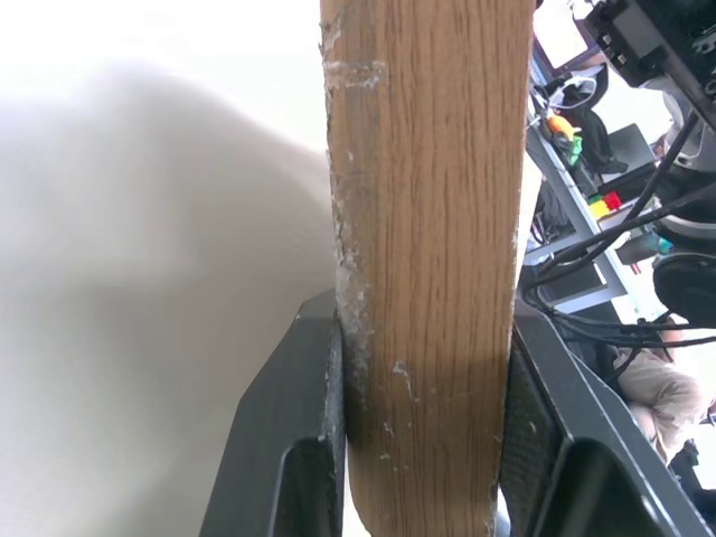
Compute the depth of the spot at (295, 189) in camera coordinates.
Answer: 0.166 metres
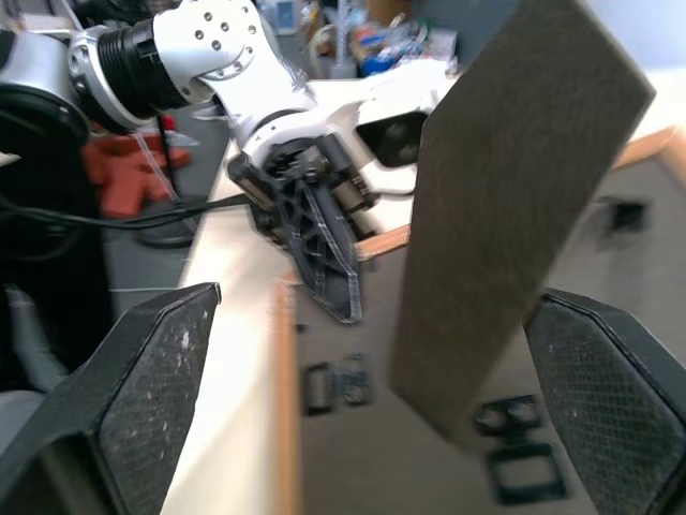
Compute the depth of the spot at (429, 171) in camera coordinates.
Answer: 0.099 metres
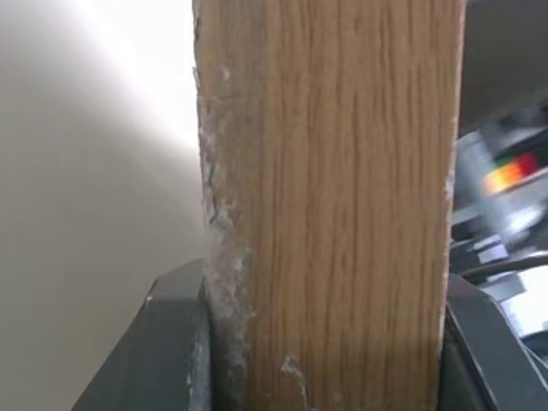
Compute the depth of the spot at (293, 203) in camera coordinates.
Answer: 0.064 metres
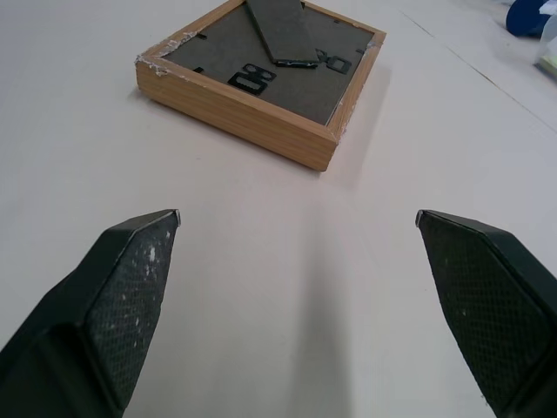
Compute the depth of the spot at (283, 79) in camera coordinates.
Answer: 0.192 metres
